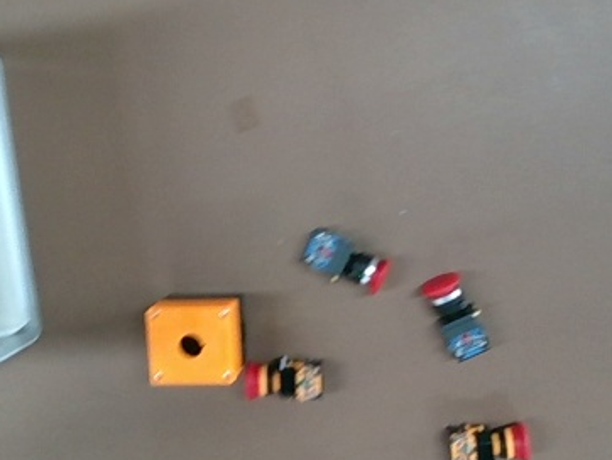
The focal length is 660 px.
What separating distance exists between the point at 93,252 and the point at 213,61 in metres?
0.220

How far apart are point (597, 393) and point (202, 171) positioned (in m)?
0.436

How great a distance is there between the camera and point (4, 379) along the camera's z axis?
0.670 m

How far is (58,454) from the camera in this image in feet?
2.212

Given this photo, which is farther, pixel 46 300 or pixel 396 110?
pixel 46 300

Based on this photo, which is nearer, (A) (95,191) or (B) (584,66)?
(B) (584,66)

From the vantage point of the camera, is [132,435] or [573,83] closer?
[573,83]

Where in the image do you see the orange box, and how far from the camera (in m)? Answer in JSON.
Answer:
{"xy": [193, 342], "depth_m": 0.599}

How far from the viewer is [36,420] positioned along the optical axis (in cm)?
67.2

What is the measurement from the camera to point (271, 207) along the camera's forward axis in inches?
24.71

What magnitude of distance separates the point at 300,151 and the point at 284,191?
0.041 m

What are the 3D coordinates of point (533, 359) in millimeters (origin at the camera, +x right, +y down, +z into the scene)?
(219, 124, 625)

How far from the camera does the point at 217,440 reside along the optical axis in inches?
25.94

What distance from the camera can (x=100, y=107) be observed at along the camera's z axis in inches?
24.78

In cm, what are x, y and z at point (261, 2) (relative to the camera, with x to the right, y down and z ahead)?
(-4.1, -20.9, 60.6)

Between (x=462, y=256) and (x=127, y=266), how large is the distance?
32.5cm

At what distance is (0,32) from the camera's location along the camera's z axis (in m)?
0.629

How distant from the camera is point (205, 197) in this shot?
2.071 ft
